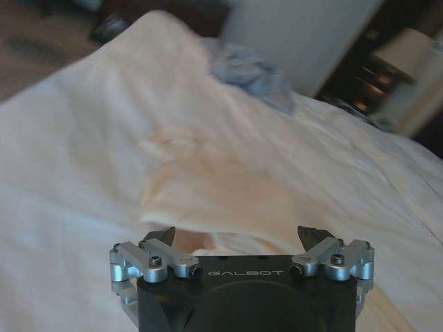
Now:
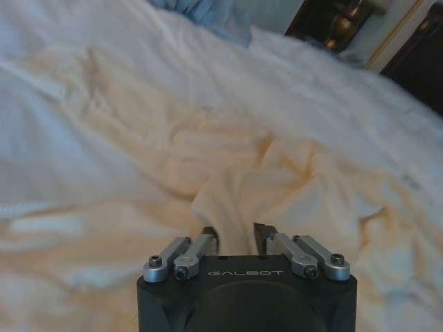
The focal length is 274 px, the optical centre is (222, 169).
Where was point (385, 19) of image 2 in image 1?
[414, 88]
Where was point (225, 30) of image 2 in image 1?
[274, 101]
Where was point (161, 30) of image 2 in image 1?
[228, 105]
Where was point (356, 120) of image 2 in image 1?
[391, 186]
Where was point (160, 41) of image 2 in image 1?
[231, 116]
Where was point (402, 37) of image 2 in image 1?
[431, 105]
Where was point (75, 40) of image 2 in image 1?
[179, 119]
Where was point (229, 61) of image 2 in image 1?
[281, 131]
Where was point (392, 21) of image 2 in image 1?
[420, 90]
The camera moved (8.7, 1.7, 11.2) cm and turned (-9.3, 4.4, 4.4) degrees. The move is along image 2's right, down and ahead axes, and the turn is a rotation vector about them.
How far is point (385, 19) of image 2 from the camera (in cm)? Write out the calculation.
In image 1: (414, 88)
Lens distortion: small
Without the rotation = (414, 88) rotated by (9.3, -4.4, -4.4) degrees = (387, 28)
Parallax in y = 28 - 19 = 9 px, too small to triangulate
Depth ≈ 215.2 cm
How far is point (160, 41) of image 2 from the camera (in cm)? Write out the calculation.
In image 1: (231, 116)
Lens distortion: small
Without the rotation = (231, 116) rotated by (9.3, -4.4, -4.4) degrees = (204, 68)
Parallax in x = 204 - 160 = 44 px
Pixels from centre = 204 - 222 = -18 px
Depth = (focal length × move right - pixels from centre × move ahead) / parallax = (274 × 8.7 - (-18) × 11.2) / 44 = (2383.8 - (-201.6)) / 44 = 2585.4 / 44 = 58.8 cm
